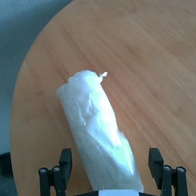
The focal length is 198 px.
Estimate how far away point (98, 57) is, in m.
0.274
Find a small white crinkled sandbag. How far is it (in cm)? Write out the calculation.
Position in the image: (96, 129)
Endpoints: (75, 143), (118, 129)
Size in pixels = sqrt((118 - 75)^2 + (143 - 129)^2) = 45 px
Physical size: about 3.9 cm
Distance from the camera = focal length * physical size / size in pixels = 198 * 3.9 / 45 = 17.2 cm
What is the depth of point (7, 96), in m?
0.604
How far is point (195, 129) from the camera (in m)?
0.211
